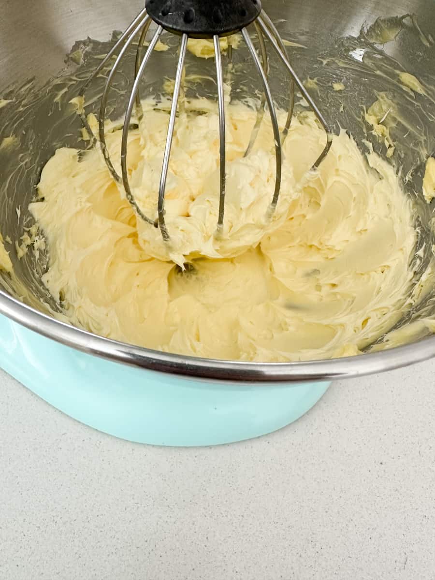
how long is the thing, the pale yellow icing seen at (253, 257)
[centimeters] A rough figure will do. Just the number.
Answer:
18
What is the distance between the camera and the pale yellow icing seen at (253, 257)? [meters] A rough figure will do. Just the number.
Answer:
0.41
